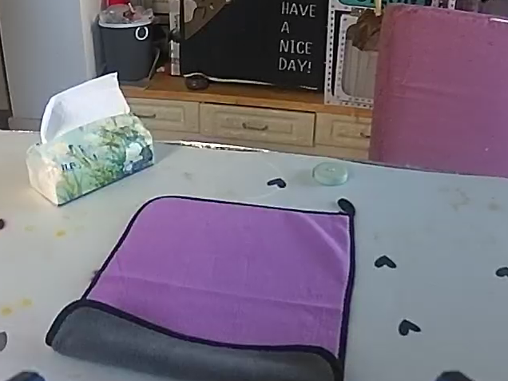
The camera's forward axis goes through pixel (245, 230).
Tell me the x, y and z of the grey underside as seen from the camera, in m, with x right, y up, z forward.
(-0.153, -0.106, 0.580)
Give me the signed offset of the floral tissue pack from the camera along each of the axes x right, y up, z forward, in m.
(-0.213, 0.123, 0.830)
